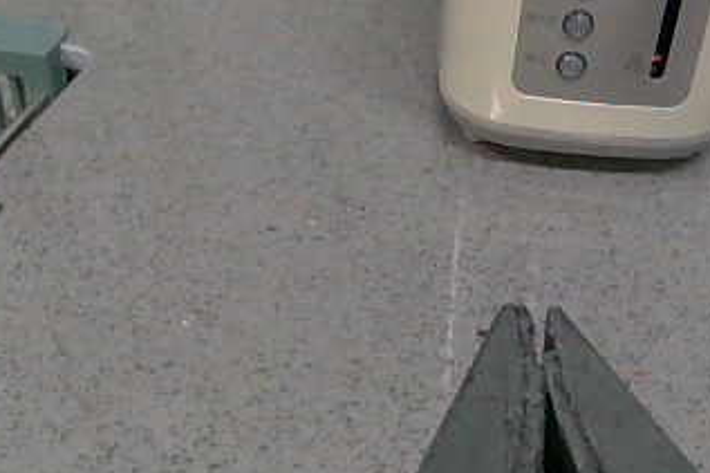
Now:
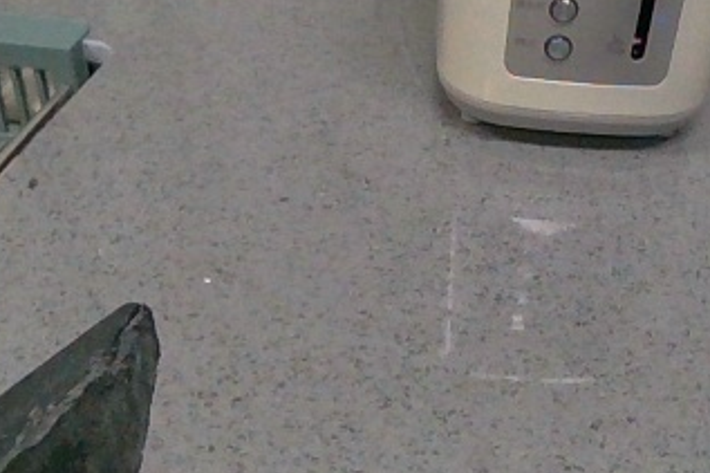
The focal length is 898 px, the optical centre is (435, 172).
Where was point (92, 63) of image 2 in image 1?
[71, 70]
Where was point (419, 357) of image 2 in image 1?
[418, 415]
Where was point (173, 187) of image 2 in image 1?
[151, 212]
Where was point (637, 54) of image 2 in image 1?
[656, 73]
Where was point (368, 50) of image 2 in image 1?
[365, 58]
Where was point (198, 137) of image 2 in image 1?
[180, 156]
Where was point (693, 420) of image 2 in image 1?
out of view
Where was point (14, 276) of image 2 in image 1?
out of view
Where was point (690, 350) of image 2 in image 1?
out of view
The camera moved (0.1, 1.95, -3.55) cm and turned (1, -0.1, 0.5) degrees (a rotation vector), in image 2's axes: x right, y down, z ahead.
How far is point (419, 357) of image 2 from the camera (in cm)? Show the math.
Match in image 1: (418, 415)
Lens distortion: small
With the camera's turn undone = (418, 415) rotated by (-1, 0.1, -0.5) degrees = (422, 432)
Disparity in y = 432 - 357 = 75 px
Pixels from centre = 432 - 172 = 260 px
Depth = (focal length × move down - pixels from centre × move ahead) / disparity = (898 × 1.95 - 260 × (-3.55)) / 75 = (1751.1 - (-923)) / 75 = 2674.1 / 75 = 35.7 cm
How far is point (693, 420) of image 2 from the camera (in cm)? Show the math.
Match in image 1: out of view, so can't triangulate
Estimated depth ≈ 33.5 cm
